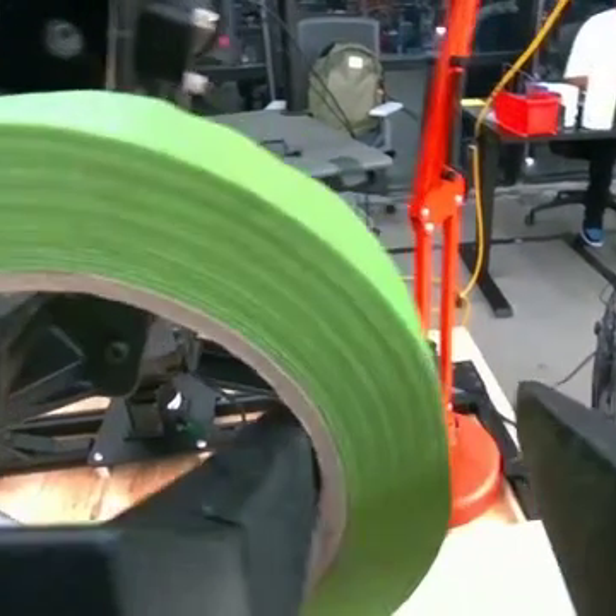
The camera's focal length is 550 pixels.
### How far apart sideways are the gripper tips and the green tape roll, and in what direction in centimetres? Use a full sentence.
The left/right displacement of the green tape roll relative to the tool tip is 5 cm to the left.

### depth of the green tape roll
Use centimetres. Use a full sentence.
The camera sees the green tape roll at a depth of 7 cm.

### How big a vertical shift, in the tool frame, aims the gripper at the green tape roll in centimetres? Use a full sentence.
The TCP, moving up or down in the tool frame to center on the green tape roll, needs to go 5 cm up.

